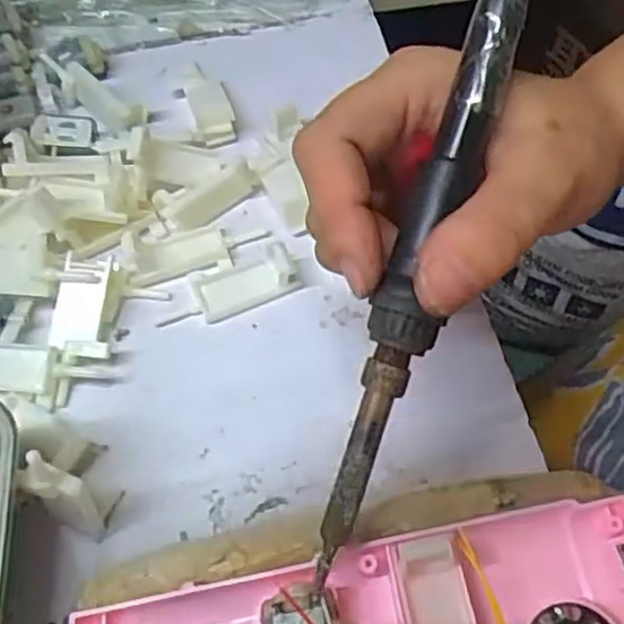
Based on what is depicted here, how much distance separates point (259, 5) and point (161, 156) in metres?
0.124

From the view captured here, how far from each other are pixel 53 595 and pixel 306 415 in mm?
102

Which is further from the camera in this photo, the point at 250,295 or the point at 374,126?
the point at 250,295

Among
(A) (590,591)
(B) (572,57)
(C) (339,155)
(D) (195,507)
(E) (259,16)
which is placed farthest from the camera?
(B) (572,57)

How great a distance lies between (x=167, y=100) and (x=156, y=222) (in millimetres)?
78

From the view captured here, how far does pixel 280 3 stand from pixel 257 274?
172 millimetres

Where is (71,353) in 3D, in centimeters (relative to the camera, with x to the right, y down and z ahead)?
(-9.0, 1.5, 28.7)

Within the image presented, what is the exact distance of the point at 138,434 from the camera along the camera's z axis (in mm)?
281

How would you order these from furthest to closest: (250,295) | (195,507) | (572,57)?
(572,57) > (250,295) > (195,507)

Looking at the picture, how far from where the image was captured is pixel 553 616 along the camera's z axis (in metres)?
0.212

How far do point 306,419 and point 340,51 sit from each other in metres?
0.218

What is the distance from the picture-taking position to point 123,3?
38.4cm

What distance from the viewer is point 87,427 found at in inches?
11.10

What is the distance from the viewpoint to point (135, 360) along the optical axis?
295mm

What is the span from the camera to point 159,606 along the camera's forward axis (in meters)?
0.215

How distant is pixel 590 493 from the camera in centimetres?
22.6

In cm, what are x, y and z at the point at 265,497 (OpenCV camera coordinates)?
(-1.6, 6.5, 26.8)

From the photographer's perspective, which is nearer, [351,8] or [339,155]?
[339,155]

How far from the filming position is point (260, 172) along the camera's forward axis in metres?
0.324

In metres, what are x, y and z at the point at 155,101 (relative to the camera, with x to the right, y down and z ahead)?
(-0.078, -0.105, 0.360)

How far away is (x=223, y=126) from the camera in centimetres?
33.8

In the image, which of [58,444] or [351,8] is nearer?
[58,444]

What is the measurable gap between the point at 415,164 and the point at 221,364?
119 millimetres
